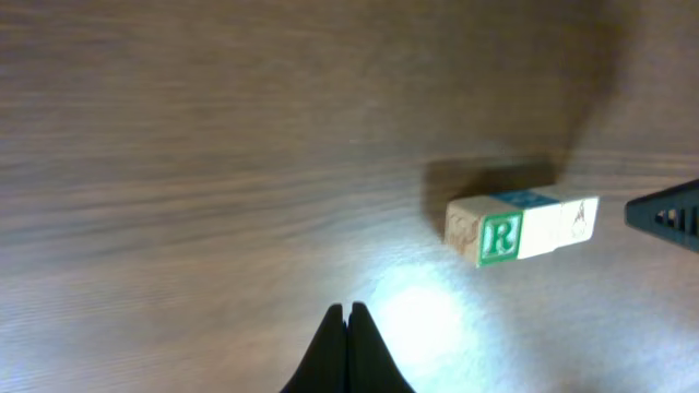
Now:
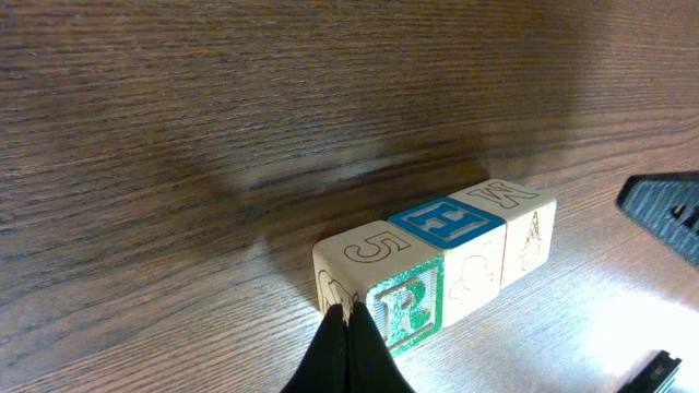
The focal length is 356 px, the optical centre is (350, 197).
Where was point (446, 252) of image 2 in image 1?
[524, 211]
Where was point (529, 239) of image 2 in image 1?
[577, 219]
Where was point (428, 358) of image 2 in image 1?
[502, 304]
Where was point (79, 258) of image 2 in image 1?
[358, 183]
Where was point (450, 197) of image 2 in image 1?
[529, 190]
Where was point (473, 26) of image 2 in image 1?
[553, 92]
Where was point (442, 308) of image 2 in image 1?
[519, 244]
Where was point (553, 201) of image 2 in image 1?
[595, 198]
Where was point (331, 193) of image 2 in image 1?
[463, 176]
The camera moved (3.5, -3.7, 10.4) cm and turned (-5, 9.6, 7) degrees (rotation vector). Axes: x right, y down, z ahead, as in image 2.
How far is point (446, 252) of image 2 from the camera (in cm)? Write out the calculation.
In image 1: (524, 211)
Lens distortion: small
Without the rotation = (524, 211) rotated by (5, -9.6, -7) degrees = (454, 163)
Disparity in y = 163 - 252 = -89 px
Pixels from centre = 163 - 197 = -34 px
Depth = (focal length · move down - pixels from centre · move ahead) / disparity = (356 · (-3.7) - (-34) · 10.4) / (-89) = (-1317.2 - (-353.6)) / (-89) = -963.6 / (-89) = 10.8 cm
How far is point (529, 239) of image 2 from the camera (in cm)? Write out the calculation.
In image 1: (577, 219)
Lens distortion: small
Without the rotation = (577, 219) rotated by (5, -9.6, -7) degrees = (500, 165)
Disparity in y = 165 - 239 = -74 px
Pixels from centre = 165 - 197 = -32 px
Depth = (focal length · move down - pixels from centre · move ahead) / disparity = (356 · (-3.7) - (-32) · 10.4) / (-74) = (-1317.2 - (-332.8)) / (-74) = -984.4 / (-74) = 13.3 cm
